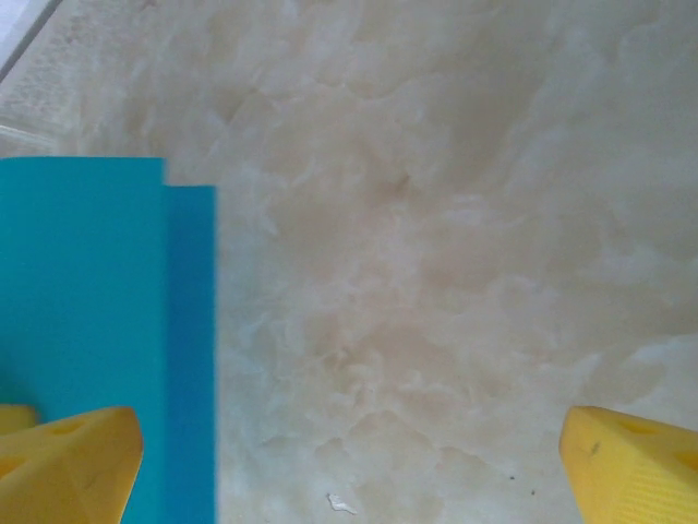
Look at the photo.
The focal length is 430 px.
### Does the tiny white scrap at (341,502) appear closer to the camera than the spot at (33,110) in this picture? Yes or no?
Yes

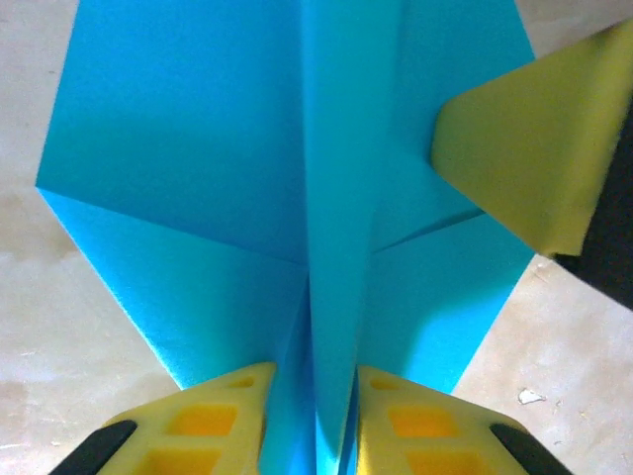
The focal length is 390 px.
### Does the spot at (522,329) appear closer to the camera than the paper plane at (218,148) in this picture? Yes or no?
No

